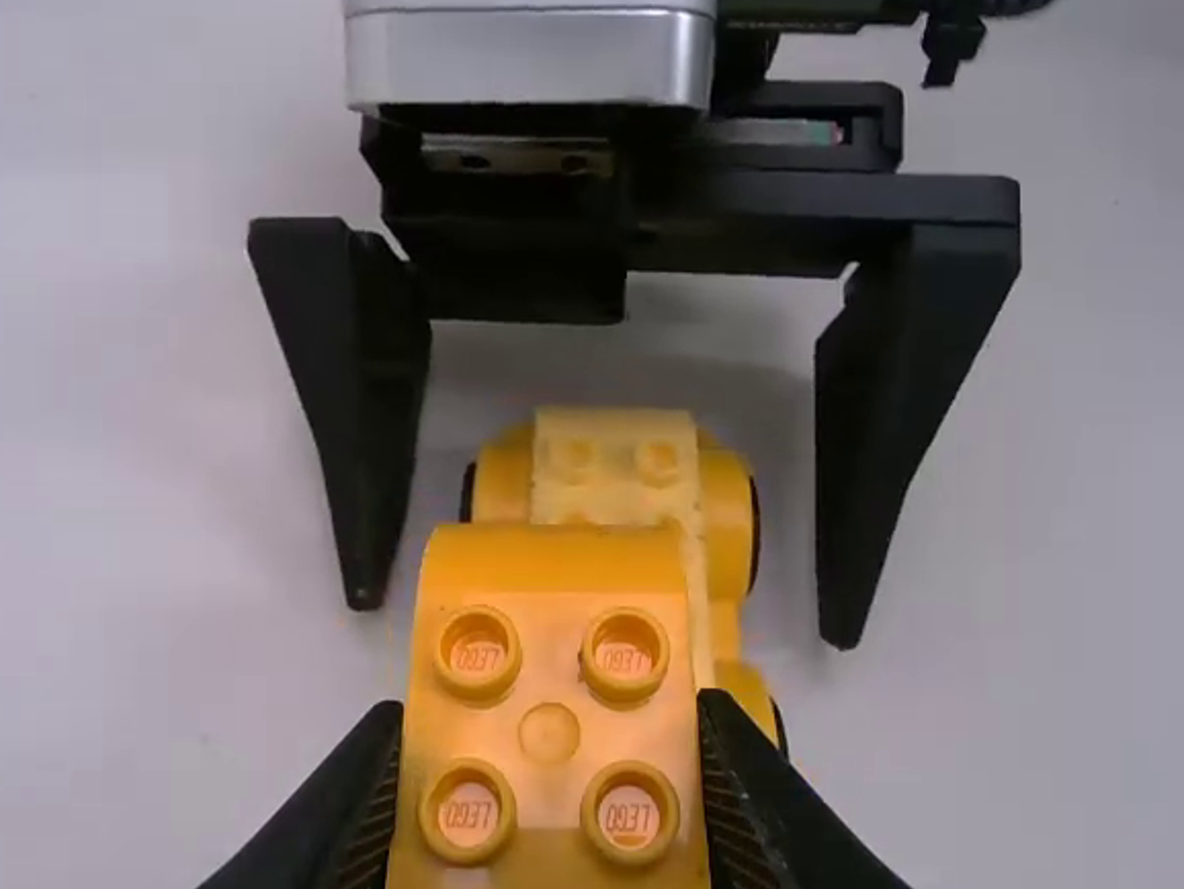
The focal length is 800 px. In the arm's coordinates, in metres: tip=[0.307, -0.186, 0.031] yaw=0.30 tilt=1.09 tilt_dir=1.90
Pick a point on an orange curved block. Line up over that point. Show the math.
Orange curved block: at (550, 720)
Going straight down, the gripper lands at: (550, 740)
Error right in the image ~ 0.001 m
Error up in the image ~ -0.001 m
Image right, in the arm's axes = (cos(yaw), sin(yaw)) = (cos(0.30), sin(0.30)) = (0.955, 0.296)
Image up, in the arm's axes = (-sin(yaw), cos(yaw)) = (-0.296, 0.955)
Move = error right * image right + error up * image up = 0.001 * (0.955, 0.296) + (-0.001) * (-0.296, 0.955) = (0.001, -0.001) m
Target = tip + move = (0.307, -0.186) + (0.001, -0.001) = (0.308, -0.187) m
Length of the move = sqrt(0.001**2 + (-0.001)**2) = 0.001 m
Lined up to begin with (within 0.02 m)? 0.001 < 0.02, so yes
